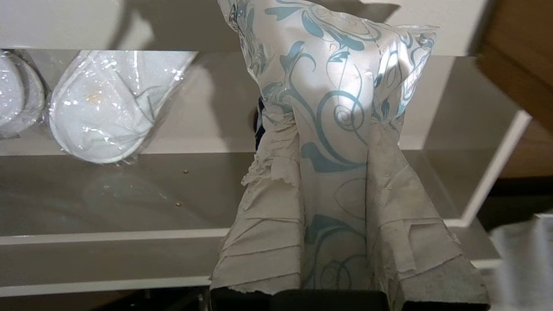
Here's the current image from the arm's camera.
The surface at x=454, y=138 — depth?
18.4 inches
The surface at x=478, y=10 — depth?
8.3 inches
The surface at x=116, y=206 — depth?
19.2 inches
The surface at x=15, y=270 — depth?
16.7 inches
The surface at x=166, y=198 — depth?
19.5 inches
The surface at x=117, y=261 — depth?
16.9 inches
